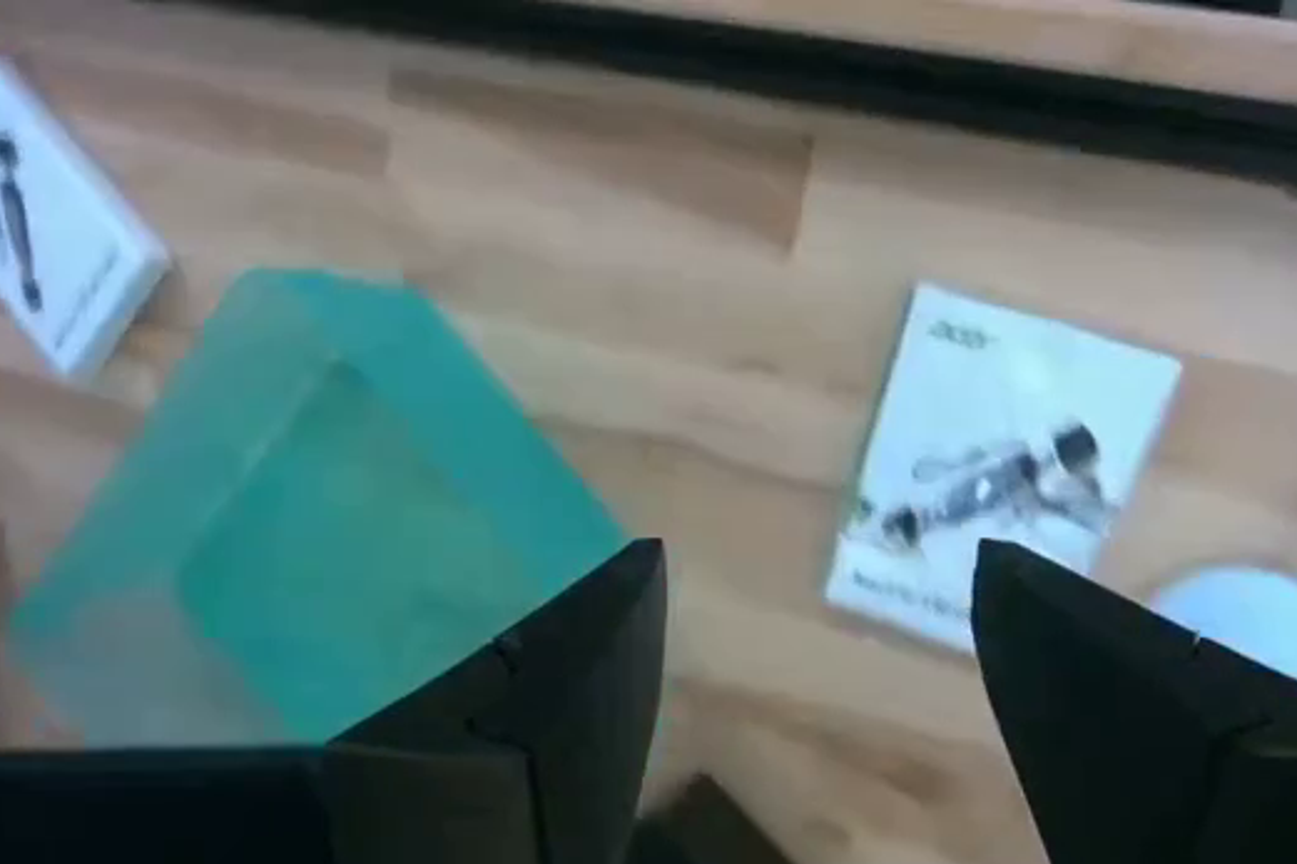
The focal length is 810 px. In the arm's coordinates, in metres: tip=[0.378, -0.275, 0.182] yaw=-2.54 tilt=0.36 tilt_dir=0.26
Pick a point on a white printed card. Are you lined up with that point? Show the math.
White printed card: at (1011, 474)
Where the gripper would land: (959, 386)
Gap right in the image ≈ 0.019 m
Gap up in the image ≈ -0.027 m
Image right, in the arm's axes = (cos(yaw), sin(yaw)) = (cos(-2.54), sin(-2.54)) = (-0.824, -0.566)
Image up, in the arm's axes = (-sin(yaw), cos(yaw)) = (0.566, -0.824)
Move = gap right × image right + gap up × image up = 0.019 × (-0.824, -0.566) + (-0.027) × (0.566, -0.824) = (-0.031, 0.011) m
Goal = tip + move = (0.378, -0.275) + (-0.031, 0.011) = (0.347, -0.264) m
Length of the move = √((-0.031)² + 0.011²) = 0.033 m
Lined up (within 0.02 m)? 0.033 ≥ 0.02, so no
